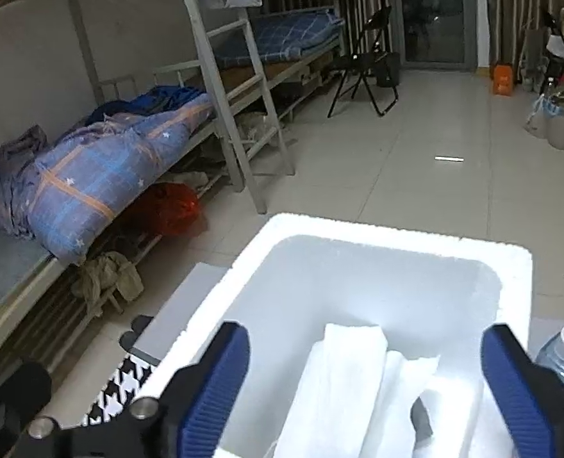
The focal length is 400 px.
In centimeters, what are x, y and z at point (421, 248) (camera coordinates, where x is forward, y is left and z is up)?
(21.9, -8.1, -1.1)

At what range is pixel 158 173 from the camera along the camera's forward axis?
1.497 meters

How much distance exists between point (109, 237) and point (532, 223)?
1909mm

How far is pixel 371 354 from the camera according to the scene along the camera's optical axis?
0.257m

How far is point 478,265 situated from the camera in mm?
200

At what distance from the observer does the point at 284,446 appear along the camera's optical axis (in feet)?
0.701

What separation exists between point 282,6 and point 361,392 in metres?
3.889

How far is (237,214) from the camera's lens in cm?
199.7

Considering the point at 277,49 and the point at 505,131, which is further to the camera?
the point at 277,49

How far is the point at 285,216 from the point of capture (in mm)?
272

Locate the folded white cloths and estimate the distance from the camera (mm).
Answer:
(357, 404), 223 mm

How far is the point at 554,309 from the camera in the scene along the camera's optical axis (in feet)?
3.605

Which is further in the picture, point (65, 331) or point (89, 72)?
point (89, 72)

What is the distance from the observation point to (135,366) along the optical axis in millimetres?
402

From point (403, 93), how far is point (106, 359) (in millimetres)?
2774

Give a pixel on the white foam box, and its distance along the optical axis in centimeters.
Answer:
[518,266], 18.6 centimeters

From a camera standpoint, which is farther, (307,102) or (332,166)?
(307,102)

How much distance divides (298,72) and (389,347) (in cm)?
293.2

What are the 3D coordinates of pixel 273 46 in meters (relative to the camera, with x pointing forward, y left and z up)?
(2.806, 0.110, 1.395)
